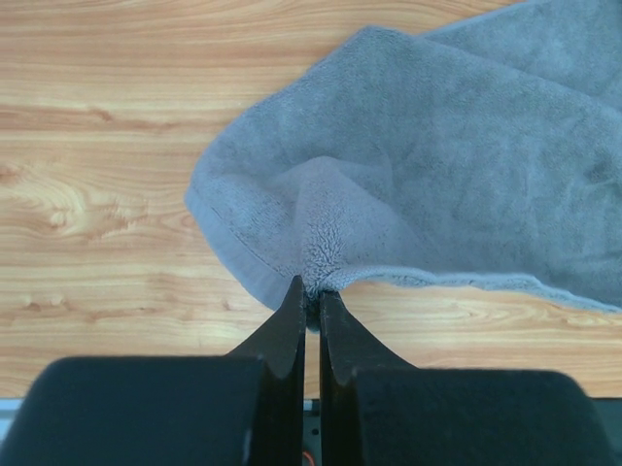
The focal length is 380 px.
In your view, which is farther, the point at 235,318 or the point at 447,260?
the point at 235,318

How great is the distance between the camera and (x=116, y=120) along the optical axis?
327mm

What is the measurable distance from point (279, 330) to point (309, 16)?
31.0 cm

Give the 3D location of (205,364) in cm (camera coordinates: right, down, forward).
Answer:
(-1.0, 1.1, 3.3)

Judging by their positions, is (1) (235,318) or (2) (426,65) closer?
(2) (426,65)

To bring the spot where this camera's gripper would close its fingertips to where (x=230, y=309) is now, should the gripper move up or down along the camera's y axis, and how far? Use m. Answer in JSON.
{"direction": "down", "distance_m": 0.046}

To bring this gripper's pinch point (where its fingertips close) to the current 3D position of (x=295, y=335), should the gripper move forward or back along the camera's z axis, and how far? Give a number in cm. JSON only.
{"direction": "back", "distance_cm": 5.9}

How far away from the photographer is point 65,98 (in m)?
0.325

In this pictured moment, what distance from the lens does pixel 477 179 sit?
1.077 feet

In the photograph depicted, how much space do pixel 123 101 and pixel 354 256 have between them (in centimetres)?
27.5

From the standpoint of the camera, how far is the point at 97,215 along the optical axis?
1.098ft

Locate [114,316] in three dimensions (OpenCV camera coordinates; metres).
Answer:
(-0.186, 0.073, 0.343)

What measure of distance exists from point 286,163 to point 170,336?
7.45 inches

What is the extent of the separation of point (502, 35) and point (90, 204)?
38.7 cm

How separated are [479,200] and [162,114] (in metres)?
0.286

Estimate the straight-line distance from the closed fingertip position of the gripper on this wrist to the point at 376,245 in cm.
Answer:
4.7

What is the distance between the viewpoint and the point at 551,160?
0.328m

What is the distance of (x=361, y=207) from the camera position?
0.185 meters

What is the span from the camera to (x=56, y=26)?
32.0 cm

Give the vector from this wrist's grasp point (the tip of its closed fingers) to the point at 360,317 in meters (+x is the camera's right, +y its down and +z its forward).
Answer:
(0.040, 0.054, 0.196)

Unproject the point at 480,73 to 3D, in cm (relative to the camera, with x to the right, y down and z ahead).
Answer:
(13.7, -13.6, 31.5)

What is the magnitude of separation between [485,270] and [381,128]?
0.495ft

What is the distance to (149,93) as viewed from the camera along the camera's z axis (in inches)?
12.82

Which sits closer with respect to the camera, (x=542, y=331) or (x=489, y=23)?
(x=489, y=23)

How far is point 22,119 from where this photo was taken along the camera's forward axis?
0.327 m
